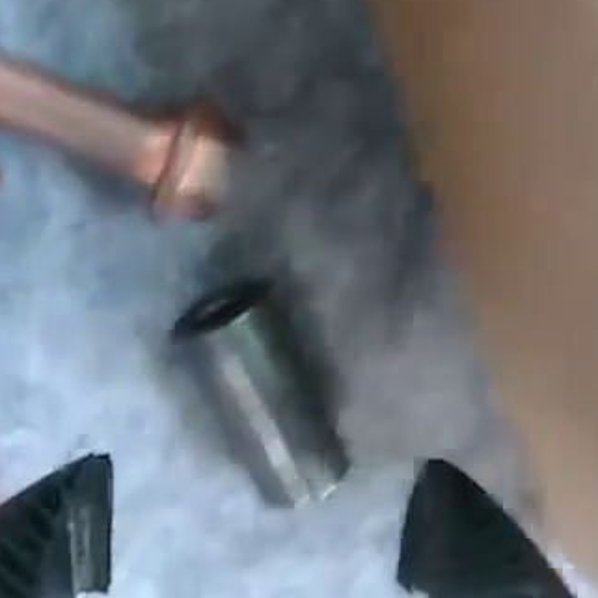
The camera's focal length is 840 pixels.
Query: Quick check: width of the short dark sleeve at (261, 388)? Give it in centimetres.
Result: 2.1
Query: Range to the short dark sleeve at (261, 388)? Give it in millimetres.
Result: 142
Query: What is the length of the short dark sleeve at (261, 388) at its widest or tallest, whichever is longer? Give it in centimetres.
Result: 4.2
